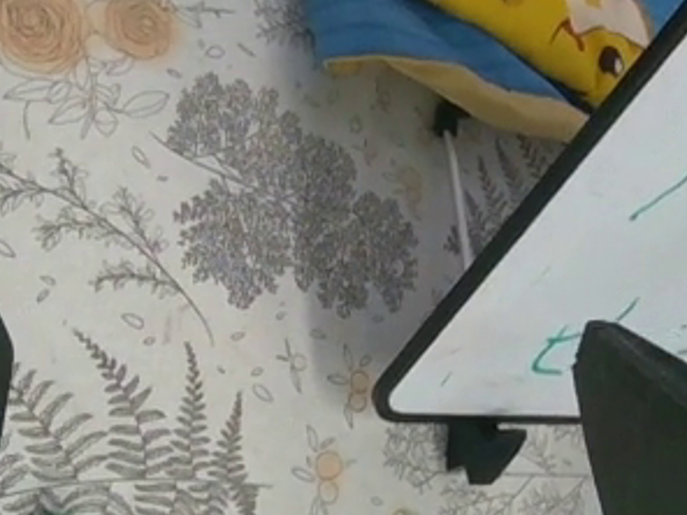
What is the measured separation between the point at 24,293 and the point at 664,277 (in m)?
0.233

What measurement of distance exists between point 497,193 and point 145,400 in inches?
8.33

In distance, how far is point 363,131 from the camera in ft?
1.406

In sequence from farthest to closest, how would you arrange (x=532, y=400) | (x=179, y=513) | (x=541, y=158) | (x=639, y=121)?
(x=541, y=158), (x=532, y=400), (x=179, y=513), (x=639, y=121)

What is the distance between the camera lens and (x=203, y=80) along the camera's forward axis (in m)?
0.378

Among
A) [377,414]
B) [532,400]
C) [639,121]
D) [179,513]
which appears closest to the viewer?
[639,121]

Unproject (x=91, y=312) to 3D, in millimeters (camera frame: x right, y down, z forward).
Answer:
(-85, 18, 335)

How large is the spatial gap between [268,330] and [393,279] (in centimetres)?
7.0

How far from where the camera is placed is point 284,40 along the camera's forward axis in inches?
16.05

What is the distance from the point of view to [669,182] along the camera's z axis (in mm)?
334

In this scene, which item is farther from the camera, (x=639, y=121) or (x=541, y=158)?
(x=541, y=158)

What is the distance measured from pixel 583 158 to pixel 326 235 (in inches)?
5.10

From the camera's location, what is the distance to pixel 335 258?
40.7 centimetres

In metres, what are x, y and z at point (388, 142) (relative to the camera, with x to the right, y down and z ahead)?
(0.019, -0.051, 0.437)

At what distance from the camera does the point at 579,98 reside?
50.3 cm

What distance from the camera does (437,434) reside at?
0.429 m

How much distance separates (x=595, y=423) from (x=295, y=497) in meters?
0.249

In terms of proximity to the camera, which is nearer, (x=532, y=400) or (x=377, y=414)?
(x=377, y=414)

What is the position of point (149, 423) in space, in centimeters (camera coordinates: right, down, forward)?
(-6.7, 5.7, 34.3)

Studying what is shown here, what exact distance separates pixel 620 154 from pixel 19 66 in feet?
0.655

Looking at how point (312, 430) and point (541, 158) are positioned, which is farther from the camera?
point (541, 158)

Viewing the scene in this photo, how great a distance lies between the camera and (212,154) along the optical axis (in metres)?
0.376

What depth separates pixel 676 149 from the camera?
0.322 m
